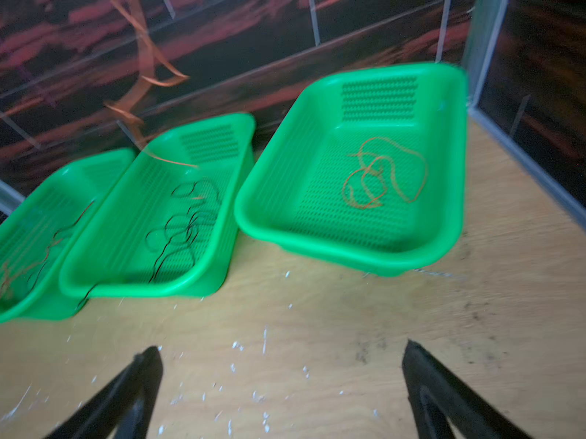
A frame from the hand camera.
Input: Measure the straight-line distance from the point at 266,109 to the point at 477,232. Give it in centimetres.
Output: ~43 centimeters.
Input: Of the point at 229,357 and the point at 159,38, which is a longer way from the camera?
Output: The point at 159,38.
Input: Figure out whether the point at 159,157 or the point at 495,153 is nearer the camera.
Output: The point at 495,153.
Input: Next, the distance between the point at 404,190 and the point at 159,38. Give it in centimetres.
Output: ~49 centimeters.
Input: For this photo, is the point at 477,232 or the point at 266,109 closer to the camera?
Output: The point at 477,232.
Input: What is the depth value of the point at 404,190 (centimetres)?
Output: ~39 centimeters.
